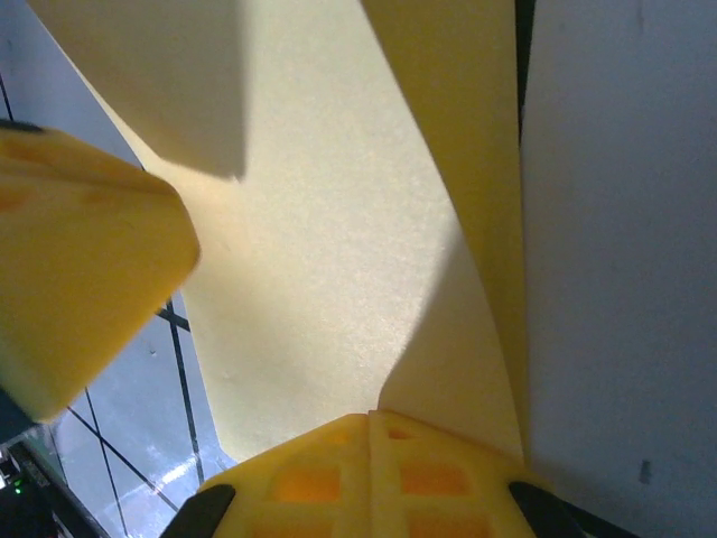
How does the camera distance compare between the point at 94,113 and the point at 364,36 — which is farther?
the point at 94,113

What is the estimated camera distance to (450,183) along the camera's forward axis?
0.210 feet

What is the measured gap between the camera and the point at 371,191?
72 mm

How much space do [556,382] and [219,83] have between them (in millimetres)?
81

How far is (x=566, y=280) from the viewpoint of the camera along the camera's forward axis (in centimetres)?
6.0

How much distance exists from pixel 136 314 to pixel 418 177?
2.13 inches

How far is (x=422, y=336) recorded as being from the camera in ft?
0.250

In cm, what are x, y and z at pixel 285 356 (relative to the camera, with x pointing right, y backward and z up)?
(-1.7, -10.3, -1.9)

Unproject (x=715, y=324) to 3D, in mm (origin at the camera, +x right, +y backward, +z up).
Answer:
(42, -51, -6)

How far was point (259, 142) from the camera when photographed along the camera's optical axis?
0.278ft

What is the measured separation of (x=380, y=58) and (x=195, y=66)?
4.6 cm

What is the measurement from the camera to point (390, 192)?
70 mm

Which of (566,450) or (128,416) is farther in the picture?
(128,416)

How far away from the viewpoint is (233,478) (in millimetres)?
66

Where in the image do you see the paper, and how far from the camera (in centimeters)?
[337, 248], 8.1 centimeters

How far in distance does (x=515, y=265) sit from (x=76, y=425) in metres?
0.283

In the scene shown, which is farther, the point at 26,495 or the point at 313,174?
the point at 26,495

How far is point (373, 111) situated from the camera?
0.067 meters
